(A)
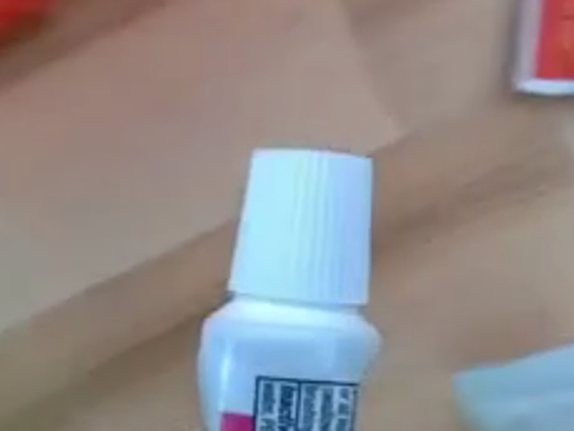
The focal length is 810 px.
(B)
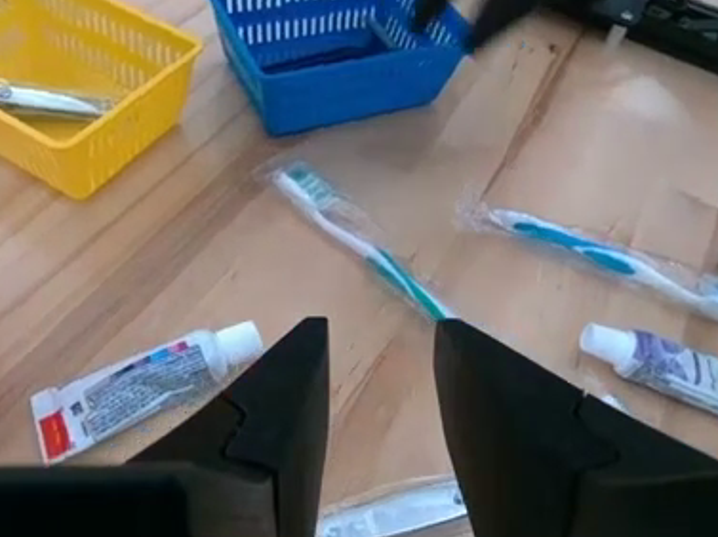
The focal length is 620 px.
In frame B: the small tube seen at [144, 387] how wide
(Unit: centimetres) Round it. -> 3
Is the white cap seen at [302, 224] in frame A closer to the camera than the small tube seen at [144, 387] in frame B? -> Yes
